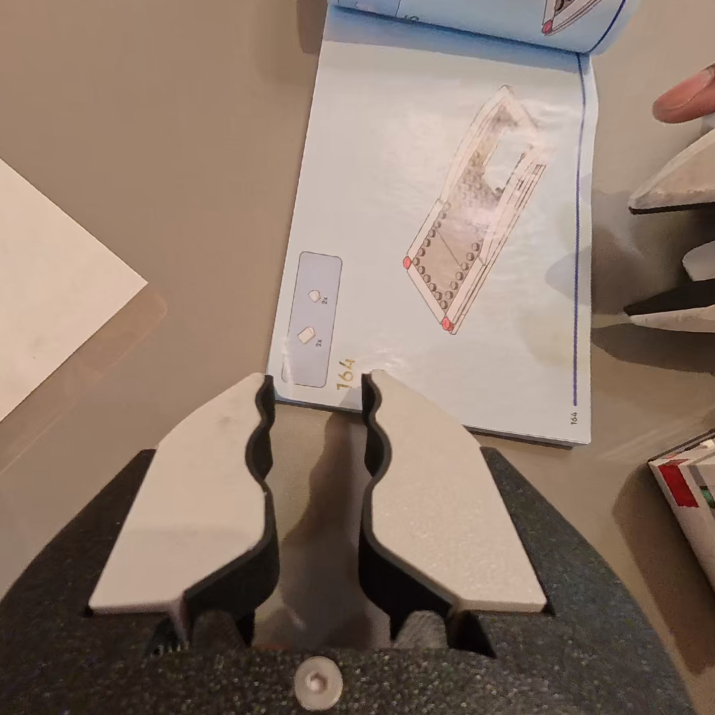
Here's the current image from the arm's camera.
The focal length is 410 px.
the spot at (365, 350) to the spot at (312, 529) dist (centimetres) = 7.0
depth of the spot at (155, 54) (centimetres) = 18.8
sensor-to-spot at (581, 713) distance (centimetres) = 4.5
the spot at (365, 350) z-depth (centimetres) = 16.1
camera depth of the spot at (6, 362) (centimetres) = 13.7
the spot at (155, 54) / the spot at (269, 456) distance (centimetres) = 19.0
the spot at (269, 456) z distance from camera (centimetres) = 10.4
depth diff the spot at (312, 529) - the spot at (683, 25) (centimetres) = -11.1
